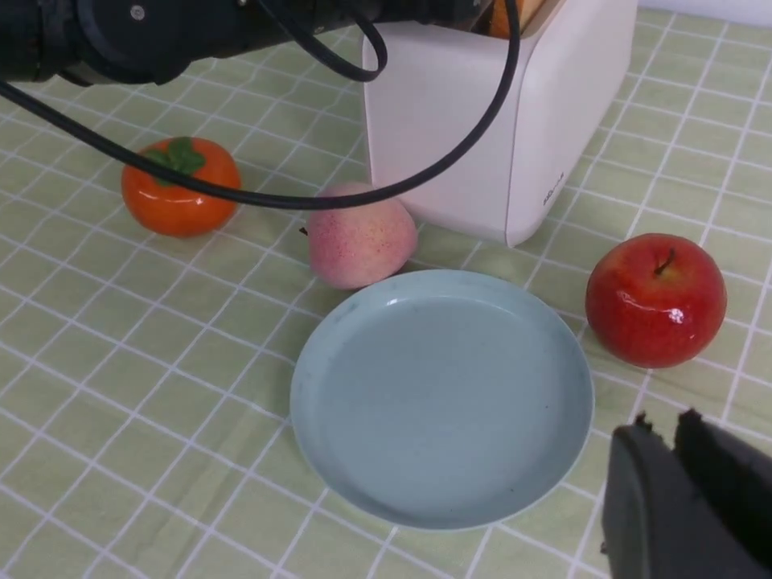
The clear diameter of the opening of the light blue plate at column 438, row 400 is 167 millimetres.
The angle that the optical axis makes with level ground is 50°.
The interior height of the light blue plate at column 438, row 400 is 15 millimetres.
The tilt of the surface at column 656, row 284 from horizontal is 16°.
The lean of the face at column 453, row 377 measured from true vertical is 88°.
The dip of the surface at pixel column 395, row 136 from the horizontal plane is 88°.
